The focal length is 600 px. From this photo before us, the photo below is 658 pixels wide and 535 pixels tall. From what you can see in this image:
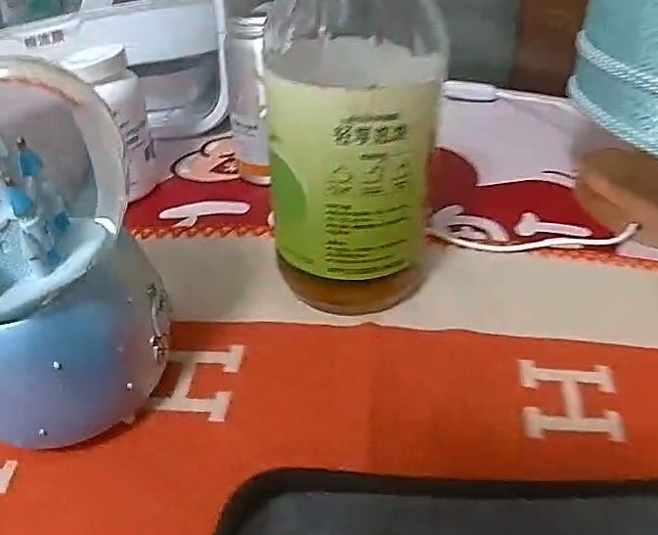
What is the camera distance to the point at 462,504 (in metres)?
0.198

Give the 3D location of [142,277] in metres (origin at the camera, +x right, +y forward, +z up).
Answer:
(-0.073, 0.230, -0.002)

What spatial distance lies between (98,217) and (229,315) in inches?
3.90

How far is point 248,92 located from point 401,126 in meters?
0.156

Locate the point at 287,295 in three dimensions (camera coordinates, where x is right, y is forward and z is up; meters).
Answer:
(-0.020, 0.300, -0.014)

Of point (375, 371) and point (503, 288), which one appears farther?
point (503, 288)

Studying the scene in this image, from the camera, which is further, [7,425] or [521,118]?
[521,118]

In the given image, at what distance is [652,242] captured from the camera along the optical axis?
0.344 m

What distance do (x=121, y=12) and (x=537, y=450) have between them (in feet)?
1.187

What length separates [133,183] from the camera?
1.222 ft

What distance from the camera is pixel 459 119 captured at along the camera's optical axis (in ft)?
1.550

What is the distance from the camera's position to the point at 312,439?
0.232m

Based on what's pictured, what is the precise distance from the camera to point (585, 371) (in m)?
0.261

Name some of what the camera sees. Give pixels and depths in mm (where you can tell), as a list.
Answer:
- glass bottle (358,101)
- snow globe (16,257): 196 mm

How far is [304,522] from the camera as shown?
7.49 inches

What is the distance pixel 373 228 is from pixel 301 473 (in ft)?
0.346

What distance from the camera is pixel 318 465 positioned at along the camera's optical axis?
22.3 centimetres

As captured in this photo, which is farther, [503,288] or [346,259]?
[503,288]
